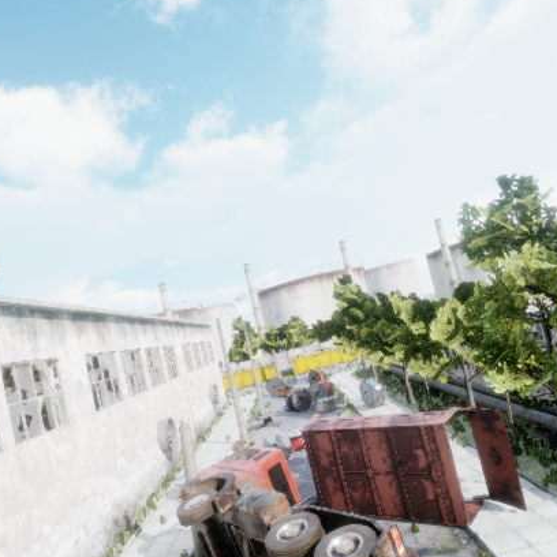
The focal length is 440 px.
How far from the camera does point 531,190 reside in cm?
1311

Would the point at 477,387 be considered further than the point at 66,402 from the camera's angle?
Yes

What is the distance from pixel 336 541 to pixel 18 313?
1288 centimetres

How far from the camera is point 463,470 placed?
16.5 m

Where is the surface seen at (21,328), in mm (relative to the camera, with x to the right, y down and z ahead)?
(-8818, 1810, 15126)

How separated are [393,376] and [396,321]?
48.6 feet

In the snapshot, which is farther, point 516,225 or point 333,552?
point 516,225

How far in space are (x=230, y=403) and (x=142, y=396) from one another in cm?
2768

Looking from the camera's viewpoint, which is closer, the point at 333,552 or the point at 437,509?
the point at 333,552

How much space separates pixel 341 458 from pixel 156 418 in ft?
48.9

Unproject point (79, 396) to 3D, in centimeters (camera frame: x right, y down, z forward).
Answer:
(-812, 495, 1779)

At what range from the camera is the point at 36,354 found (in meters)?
15.6

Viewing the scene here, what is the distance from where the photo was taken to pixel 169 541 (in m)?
16.6

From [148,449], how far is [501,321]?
19.0 m

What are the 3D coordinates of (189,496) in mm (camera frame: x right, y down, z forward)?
(-2745, 6792, 13098)

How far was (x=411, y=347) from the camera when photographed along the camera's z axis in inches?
772

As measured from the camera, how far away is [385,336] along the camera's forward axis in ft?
91.0

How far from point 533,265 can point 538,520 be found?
289 inches

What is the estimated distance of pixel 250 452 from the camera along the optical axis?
15.1 m

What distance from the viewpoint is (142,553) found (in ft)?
52.5

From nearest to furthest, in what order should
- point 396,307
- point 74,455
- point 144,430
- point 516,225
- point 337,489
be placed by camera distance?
point 516,225, point 337,489, point 74,455, point 144,430, point 396,307

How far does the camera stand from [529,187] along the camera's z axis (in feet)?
45.0

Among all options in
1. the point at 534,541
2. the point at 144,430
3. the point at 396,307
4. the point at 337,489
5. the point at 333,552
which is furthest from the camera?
the point at 396,307
